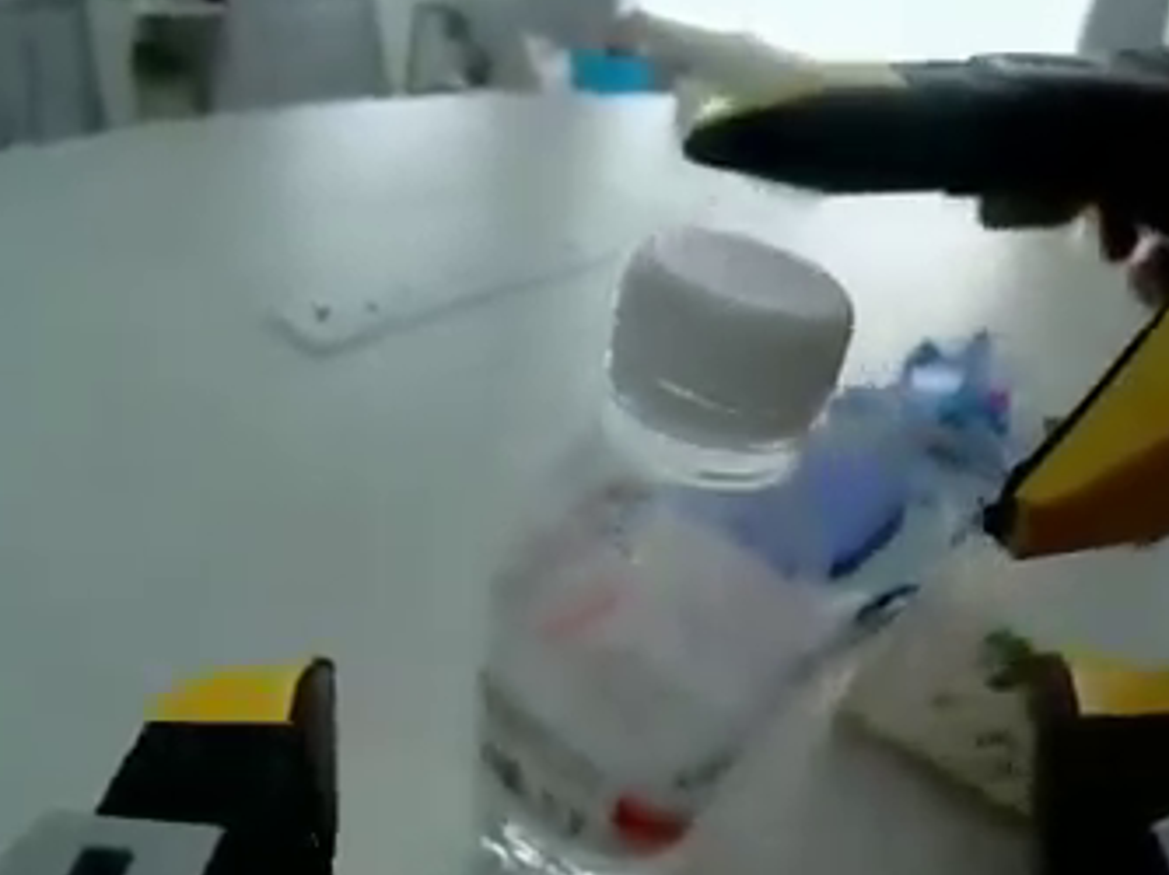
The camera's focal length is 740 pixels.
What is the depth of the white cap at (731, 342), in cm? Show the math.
Real span ≈ 3.0 cm
Edge pixels: (616, 313), (837, 369)
Span in pixels = sqrt((837 - 616)^2 + (369 - 313)^2) = 228 px
Depth = focal length * real span / span in pixels = 740 * 3.0 / 228 = 9.7 cm
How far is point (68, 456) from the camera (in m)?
0.252
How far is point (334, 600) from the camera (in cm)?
23.9
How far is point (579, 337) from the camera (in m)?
0.467
